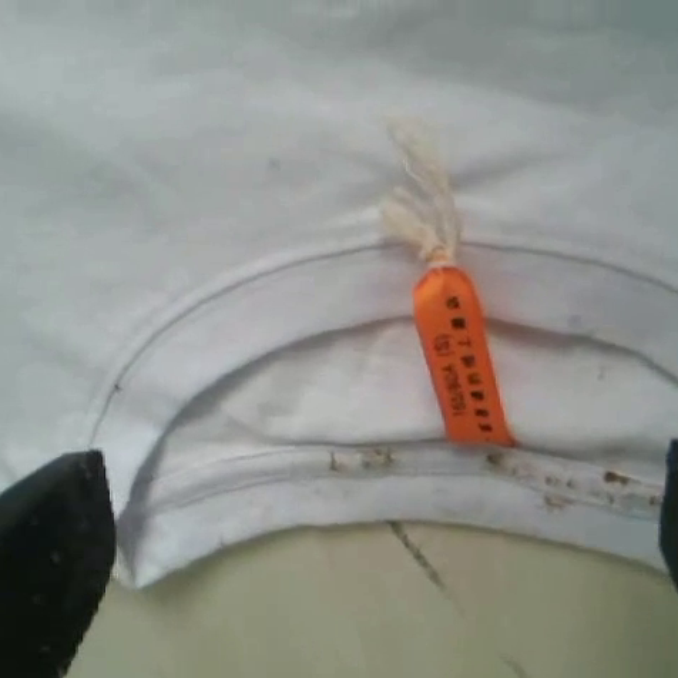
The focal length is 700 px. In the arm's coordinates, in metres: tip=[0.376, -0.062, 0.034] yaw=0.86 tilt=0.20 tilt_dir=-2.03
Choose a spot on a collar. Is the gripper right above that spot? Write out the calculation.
Collar: pixel (352, 500)
Spot straight below the gripper: (422, 373)
Gap right in the image ≈ -0.016 m
Gap up in the image ≈ -0.038 m
Image right, in the arm's axes = (cos(yaw), sin(yaw)) = (cos(0.86), sin(0.86)) = (0.652, 0.758)
Image up, in the arm's axes = (-sin(yaw), cos(yaw)) = (-0.758, 0.652)
Move = gap right · image right + gap up · image up = -0.016 · (0.652, 0.758) + (-0.038) · (-0.758, 0.652) = (0.018, -0.037) m
Goal = tip + move = (0.376, -0.062) + (0.018, -0.037) = (0.394, -0.099) m
Distance to move = √(0.018² + (-0.037)²) = 0.041 m
Lined up (within 0.02 m)? 0.041 ≥ 0.02, so no
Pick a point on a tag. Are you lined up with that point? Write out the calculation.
Tag: pixel (462, 356)
Spot straight below the gripper: (422, 373)
Gap right in the image ≈ 0.010 m
Gap up in the image ≈ 0.011 m
Image right, in the arm's axes = (cos(yaw), sin(yaw)) = (cos(0.86), sin(0.86)) = (0.652, 0.758)
Image up, in the arm's axes = (-sin(yaw), cos(yaw)) = (-0.758, 0.652)
Move = gap right · image right + gap up · image up = 0.010 · (0.652, 0.758) + 0.011 · (-0.758, 0.652) = (-0.002, 0.015) m
Goal = tip + move = (0.376, -0.062) + (-0.002, 0.015) = (0.374, -0.047) m
Distance to move = √((-0.002)² + 0.015²) = 0.015 m
Lined up (within 0.02 m)? 0.015 < 0.02, so yes
